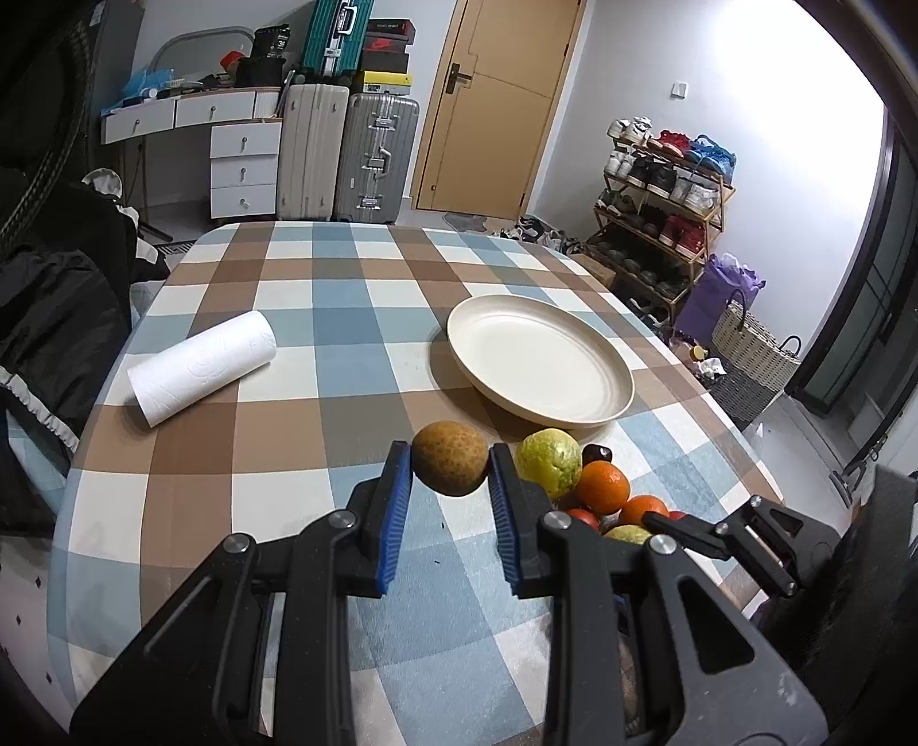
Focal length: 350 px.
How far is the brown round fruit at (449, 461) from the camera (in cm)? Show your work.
Real size ≈ 2.7 cm
Endpoints: (448, 496), (451, 420)
Apparent size = √((451 − 448)² + (496 − 420)²) = 76 px
Distance from the camera = focal length × real size / apparent size = 350 × 2.7 / 76 = 12.4 cm
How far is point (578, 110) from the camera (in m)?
1.96
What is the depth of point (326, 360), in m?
0.29
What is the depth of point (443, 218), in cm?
223.8
